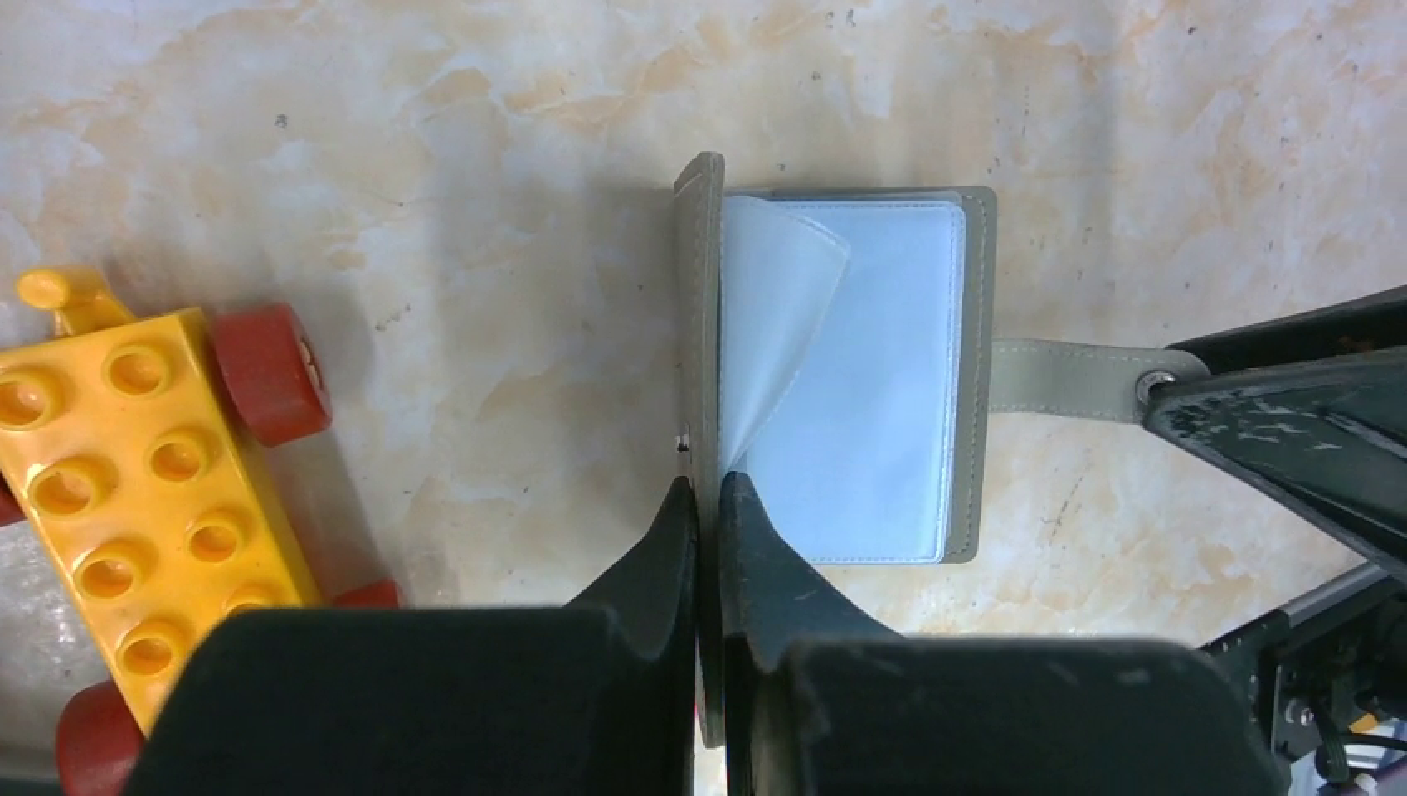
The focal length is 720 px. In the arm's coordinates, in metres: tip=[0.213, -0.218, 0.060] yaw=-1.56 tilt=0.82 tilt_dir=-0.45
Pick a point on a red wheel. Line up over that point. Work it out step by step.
Red wheel: pixel (266, 357)
Going straight down, the gripper lands at: (638, 445)
Error right in the image ≈ -0.081 m
Error up in the image ≈ 0.030 m
Image right, in the arm's axes = (cos(yaw), sin(yaw)) = (cos(-1.56), sin(-1.56)) = (0.011, -1.000)
Image up, in the arm's axes = (-sin(yaw), cos(yaw)) = (1.000, 0.011)
Move = error right × image right + error up × image up = -0.081 × (0.011, -1.000) + 0.030 × (1.000, 0.011) = (0.029, 0.081) m
Target = tip + move = (0.213, -0.218) + (0.029, 0.081) = (0.242, -0.137) m
Distance to move = √(0.029² + 0.081²) = 0.086 m
Lined up to begin with (within 0.02 m)? 0.086 ≥ 0.02, so no
